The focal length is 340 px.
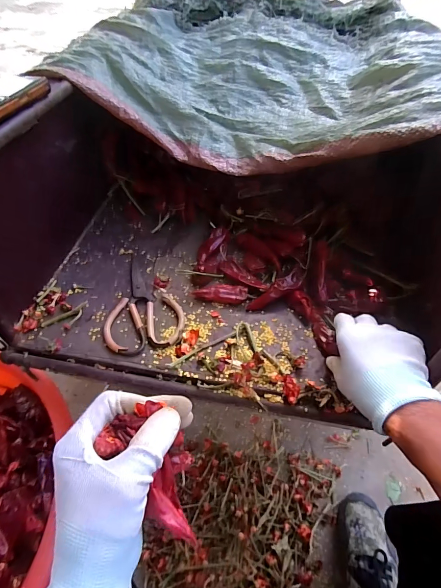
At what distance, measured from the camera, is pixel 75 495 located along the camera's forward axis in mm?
219

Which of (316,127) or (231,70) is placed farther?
(231,70)

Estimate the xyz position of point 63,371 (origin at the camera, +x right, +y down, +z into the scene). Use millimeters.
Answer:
(-213, 105, 459)

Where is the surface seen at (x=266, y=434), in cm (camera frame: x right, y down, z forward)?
(10.7, 32.7, 78.4)

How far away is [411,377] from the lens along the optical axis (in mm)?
319

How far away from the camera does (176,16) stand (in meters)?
0.715

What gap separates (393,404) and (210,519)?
51.7cm

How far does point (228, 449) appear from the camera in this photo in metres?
0.744

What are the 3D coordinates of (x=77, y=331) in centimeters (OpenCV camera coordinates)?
(-20.4, 5.4, 48.2)

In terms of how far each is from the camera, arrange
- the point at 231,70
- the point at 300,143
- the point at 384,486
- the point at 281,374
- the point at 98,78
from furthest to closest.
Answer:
the point at 384,486 > the point at 231,70 > the point at 98,78 > the point at 300,143 > the point at 281,374

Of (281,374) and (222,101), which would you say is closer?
(281,374)

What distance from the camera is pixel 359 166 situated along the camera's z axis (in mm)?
627

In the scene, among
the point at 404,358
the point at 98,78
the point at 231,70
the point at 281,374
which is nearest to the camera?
the point at 404,358

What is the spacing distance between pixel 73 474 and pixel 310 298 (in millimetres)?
372

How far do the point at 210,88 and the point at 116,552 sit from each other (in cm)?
65.4

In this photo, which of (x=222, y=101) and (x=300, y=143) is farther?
(x=222, y=101)

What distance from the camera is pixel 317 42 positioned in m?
0.616

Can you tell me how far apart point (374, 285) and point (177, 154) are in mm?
360

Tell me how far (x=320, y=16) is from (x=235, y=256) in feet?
1.814

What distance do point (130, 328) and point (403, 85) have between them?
20.12 inches

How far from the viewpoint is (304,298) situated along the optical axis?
485 mm

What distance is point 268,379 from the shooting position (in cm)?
41.7

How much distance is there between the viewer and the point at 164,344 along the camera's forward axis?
461 millimetres
